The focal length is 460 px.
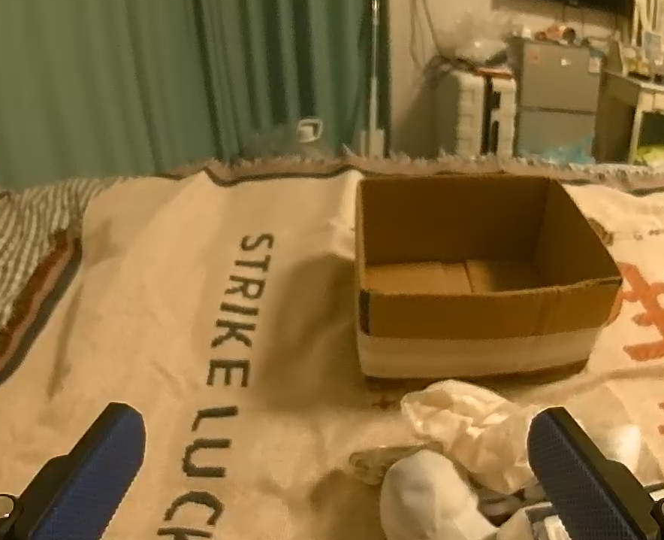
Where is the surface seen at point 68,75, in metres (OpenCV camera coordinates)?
(-0.716, -0.532, 1.037)

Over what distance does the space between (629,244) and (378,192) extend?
366mm

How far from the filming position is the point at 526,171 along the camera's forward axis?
0.701 m

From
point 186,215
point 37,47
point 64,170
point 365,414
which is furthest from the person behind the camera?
point 64,170

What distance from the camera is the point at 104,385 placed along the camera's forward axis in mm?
361

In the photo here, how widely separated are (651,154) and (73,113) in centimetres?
242.4

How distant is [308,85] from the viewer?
86.78 inches

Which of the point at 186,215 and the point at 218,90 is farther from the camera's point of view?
the point at 218,90

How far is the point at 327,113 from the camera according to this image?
228.4 cm

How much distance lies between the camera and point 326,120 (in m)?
2.301

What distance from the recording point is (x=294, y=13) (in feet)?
6.615

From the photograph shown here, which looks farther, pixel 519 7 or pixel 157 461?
pixel 519 7

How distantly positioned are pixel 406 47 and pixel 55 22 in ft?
5.278

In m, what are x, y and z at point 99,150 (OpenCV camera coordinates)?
(-0.697, -0.362, 1.236)

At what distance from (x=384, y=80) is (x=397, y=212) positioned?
1.868 meters

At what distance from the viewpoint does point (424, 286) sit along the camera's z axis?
498 millimetres

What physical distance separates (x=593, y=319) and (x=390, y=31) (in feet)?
6.722

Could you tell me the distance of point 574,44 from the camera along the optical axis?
165.6 centimetres

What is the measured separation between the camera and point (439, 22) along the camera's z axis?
1950 mm

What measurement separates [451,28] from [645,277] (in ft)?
6.191

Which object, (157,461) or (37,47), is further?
(37,47)

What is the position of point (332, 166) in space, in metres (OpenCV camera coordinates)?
(0.001, -0.162, 0.715)

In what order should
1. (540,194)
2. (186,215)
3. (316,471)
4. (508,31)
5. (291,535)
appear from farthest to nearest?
(508,31), (186,215), (540,194), (316,471), (291,535)
